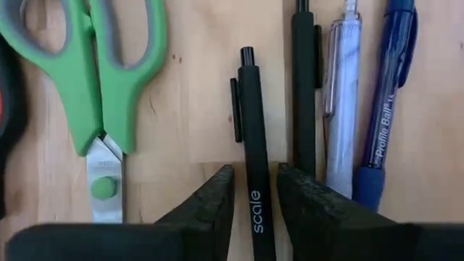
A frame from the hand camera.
Horizontal side of the blue pen at 400,26 where the fingertips appear: left
The translation of the blue pen at 400,26 that puts it where the scissors at 98,93 is, in camera coordinates, is 5 in left, 1 in down and 0 in forward.
